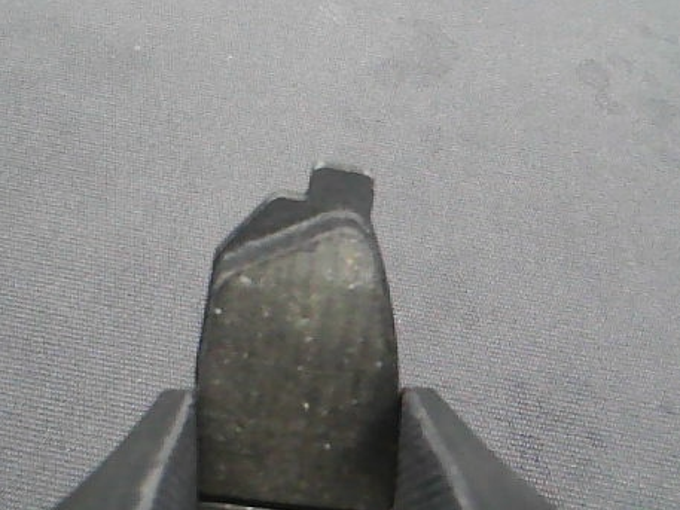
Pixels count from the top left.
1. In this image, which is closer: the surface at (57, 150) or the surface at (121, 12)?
surface at (57, 150)
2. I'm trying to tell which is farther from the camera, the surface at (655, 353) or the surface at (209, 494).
surface at (655, 353)
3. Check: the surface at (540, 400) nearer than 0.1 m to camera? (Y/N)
N
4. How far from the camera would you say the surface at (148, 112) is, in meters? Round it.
0.41
